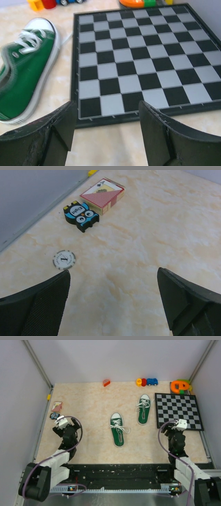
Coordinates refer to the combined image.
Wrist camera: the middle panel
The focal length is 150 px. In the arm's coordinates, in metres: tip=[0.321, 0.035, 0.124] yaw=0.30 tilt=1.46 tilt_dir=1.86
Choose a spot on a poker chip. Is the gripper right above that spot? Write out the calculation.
Poker chip: pixel (64, 260)
Going straight down, the gripper lands at: (107, 302)
Offset right in the picture ≈ -0.082 m
Offset up in the picture ≈ 0.073 m
Picture right, in the arm's axes = (cos(yaw), sin(yaw)) = (cos(0.30), sin(0.30)) = (0.955, 0.296)
Picture up, in the arm's axes = (-sin(yaw), cos(yaw)) = (-0.296, 0.955)
Move = offset right × picture right + offset up × picture up = -0.082 × (0.955, 0.296) + 0.073 × (-0.296, 0.955) = (-0.100, 0.045) m
Target = tip + move = (0.321, 0.035) + (-0.100, 0.045) = (0.221, 0.080) m
Length of the move = √((-0.100)² + 0.045²) = 0.110 m
Lined up (within 0.02 m)? 0.110 ≥ 0.02, so no
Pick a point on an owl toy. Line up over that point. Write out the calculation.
Owl toy: pixel (81, 212)
Going straight down, the gripper lands at: (107, 302)
Offset right in the picture ≈ -0.065 m
Offset up in the picture ≈ 0.177 m
Picture right, in the arm's axes = (cos(yaw), sin(yaw)) = (cos(0.30), sin(0.30)) = (0.955, 0.296)
Picture up, in the arm's axes = (-sin(yaw), cos(yaw)) = (-0.296, 0.955)
Move = offset right × picture right + offset up × picture up = -0.065 × (0.955, 0.296) + 0.177 × (-0.296, 0.955) = (-0.114, 0.150) m
Target = tip + move = (0.321, 0.035) + (-0.114, 0.150) = (0.207, 0.185) m
Length of the move = √((-0.114)² + 0.150²) = 0.188 m
Already lined up (within 0.02 m)? 0.188 ≥ 0.02, so no
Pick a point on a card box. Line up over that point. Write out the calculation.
Card box: pixel (102, 196)
Going straight down, the gripper lands at: (107, 302)
Offset right in the picture ≈ -0.022 m
Offset up in the picture ≈ 0.232 m
Picture right, in the arm's axes = (cos(yaw), sin(yaw)) = (cos(0.30), sin(0.30)) = (0.955, 0.296)
Picture up, in the arm's axes = (-sin(yaw), cos(yaw)) = (-0.296, 0.955)
Move = offset right × picture right + offset up × picture up = -0.022 × (0.955, 0.296) + 0.232 × (-0.296, 0.955) = (-0.090, 0.215) m
Target = tip + move = (0.321, 0.035) + (-0.090, 0.215) = (0.231, 0.250) m
Length of the move = √((-0.090)² + 0.215²) = 0.233 m
Already lined up (within 0.02 m)? 0.233 ≥ 0.02, so no
